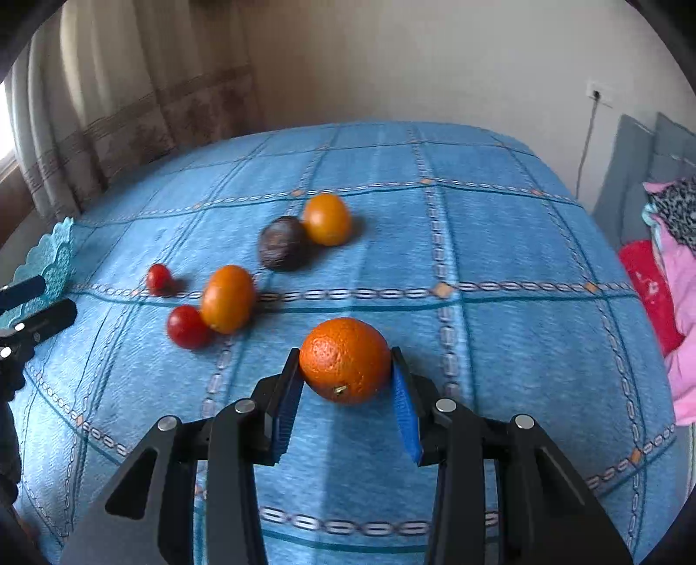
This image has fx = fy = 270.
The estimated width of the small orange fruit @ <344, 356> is four centimetres.
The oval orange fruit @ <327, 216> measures three centimetres across.
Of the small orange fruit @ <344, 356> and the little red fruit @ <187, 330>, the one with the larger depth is the little red fruit.
